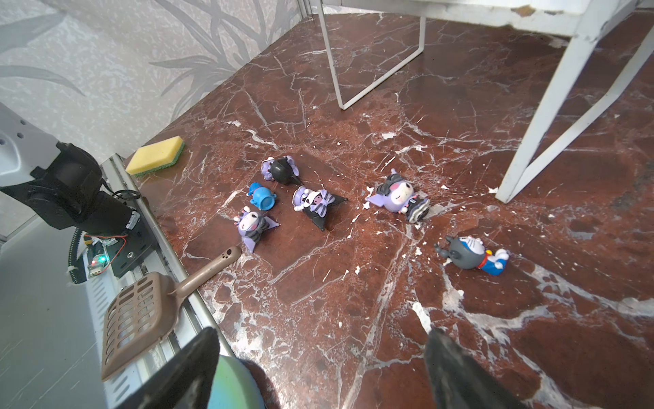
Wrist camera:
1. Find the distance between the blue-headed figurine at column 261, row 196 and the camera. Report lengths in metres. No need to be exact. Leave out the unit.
0.33
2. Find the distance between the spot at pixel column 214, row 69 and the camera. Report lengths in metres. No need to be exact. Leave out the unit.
0.69
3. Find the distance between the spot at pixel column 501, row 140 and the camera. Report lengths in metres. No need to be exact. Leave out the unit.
0.29
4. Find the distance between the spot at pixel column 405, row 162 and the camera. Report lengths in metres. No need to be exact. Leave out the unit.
0.32
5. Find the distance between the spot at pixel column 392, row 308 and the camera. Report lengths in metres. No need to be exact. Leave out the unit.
0.23
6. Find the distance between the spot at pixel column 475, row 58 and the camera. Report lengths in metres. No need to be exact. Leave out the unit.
0.39
